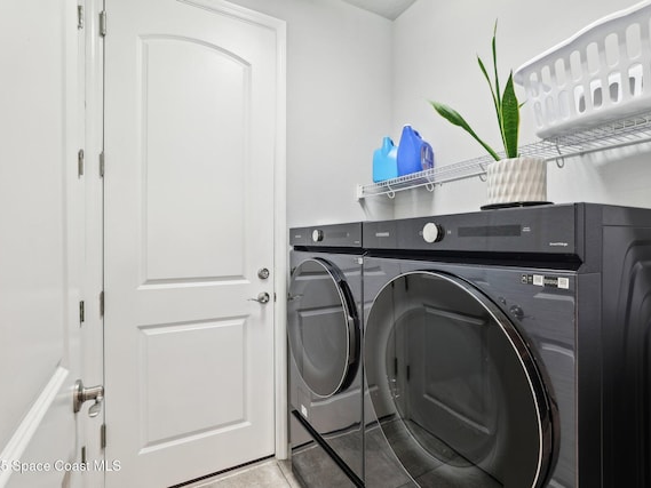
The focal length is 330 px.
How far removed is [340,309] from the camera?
1.27m

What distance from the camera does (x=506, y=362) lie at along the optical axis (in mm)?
667

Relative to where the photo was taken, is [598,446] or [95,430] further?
[95,430]

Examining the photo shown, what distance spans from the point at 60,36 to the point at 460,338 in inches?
40.1

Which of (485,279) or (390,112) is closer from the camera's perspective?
(485,279)

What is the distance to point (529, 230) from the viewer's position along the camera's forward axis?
0.64 meters

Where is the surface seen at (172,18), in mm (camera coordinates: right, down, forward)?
(-755, -1112, 1652)

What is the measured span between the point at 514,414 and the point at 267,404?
1511mm

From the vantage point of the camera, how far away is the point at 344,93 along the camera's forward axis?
213 cm

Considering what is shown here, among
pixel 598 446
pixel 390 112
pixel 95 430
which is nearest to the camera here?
pixel 598 446

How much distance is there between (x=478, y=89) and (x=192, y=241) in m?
1.65

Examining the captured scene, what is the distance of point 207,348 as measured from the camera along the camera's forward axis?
1.72 meters

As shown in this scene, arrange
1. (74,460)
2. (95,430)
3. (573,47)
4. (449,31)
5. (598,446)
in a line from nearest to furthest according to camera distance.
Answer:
(598,446) < (74,460) < (573,47) < (95,430) < (449,31)

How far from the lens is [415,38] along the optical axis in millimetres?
2083

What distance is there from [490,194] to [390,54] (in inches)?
70.3

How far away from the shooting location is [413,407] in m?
0.92

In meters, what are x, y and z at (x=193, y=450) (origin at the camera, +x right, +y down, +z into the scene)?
(-0.66, 1.04, 1.69)

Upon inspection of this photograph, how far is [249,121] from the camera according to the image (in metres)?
1.84

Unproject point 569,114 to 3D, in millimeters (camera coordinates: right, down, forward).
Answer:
(772, -409, 1036)

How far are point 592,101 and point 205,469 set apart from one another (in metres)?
2.24

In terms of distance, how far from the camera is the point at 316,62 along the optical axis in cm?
204

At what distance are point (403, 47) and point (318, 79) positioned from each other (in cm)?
64
